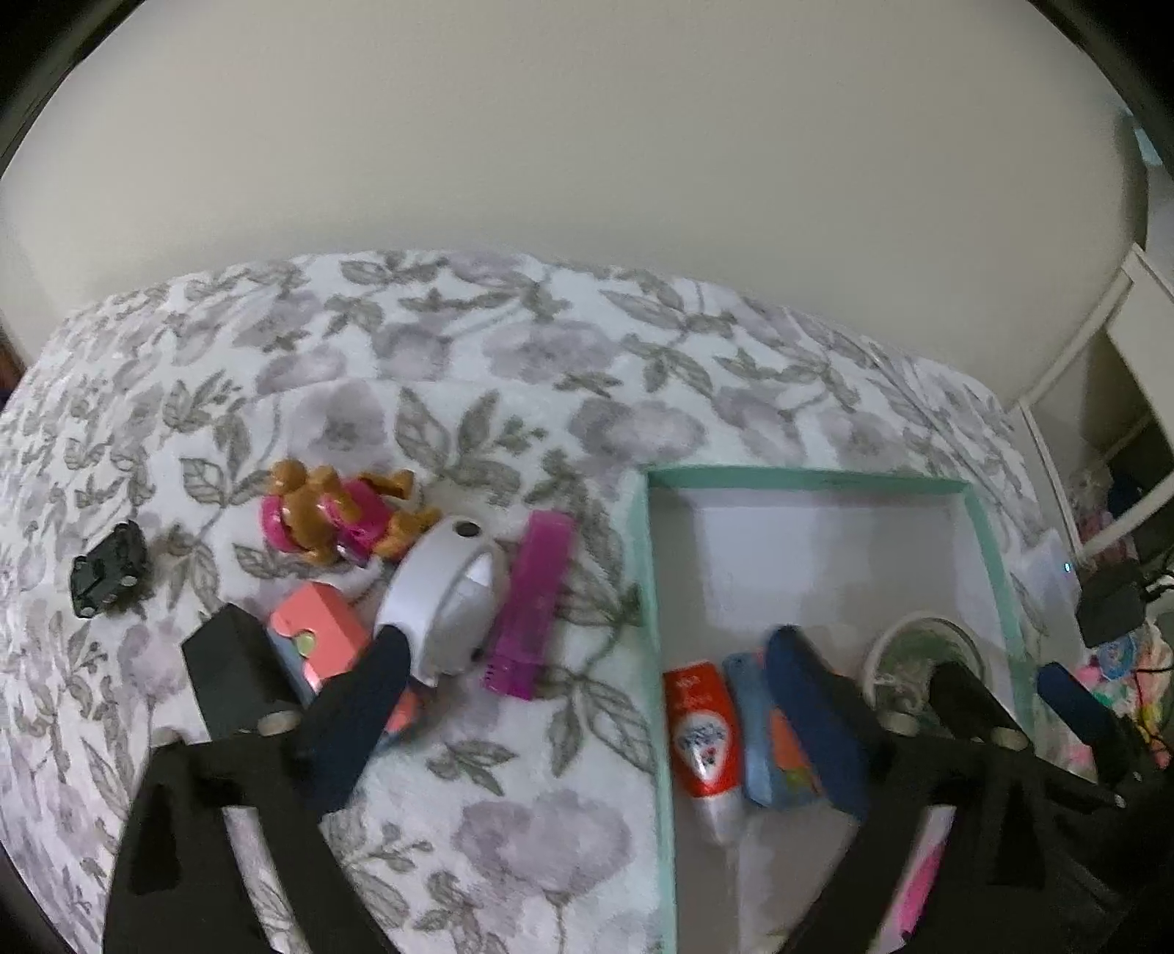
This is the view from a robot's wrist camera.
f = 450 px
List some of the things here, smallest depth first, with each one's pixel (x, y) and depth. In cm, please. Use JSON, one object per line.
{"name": "black box", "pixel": [238, 679], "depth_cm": 12.0}
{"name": "red glue tube", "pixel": [705, 741], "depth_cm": 14.2}
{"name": "pink plastic object", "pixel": [275, 532], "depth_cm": 15.8}
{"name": "pink plastic object", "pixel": [359, 538], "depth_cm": 16.8}
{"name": "pink plastic object", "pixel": [524, 624], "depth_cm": 17.2}
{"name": "white box with green rim", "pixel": [726, 557], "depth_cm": 20.1}

